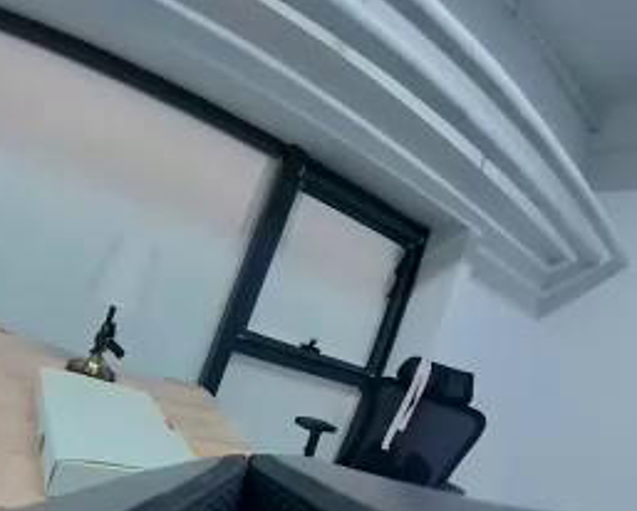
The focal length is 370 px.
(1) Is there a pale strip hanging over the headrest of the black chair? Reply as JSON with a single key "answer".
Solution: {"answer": "yes"}
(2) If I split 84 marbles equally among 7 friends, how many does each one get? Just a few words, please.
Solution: 12 marbles each
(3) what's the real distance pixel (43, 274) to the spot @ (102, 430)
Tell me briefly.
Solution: About 96 centimeters apart.
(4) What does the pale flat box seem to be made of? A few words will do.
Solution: Probably cardboard
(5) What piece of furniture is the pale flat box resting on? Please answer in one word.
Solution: Table
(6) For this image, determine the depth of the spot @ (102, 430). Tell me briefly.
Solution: Maybe 46 centimeters.
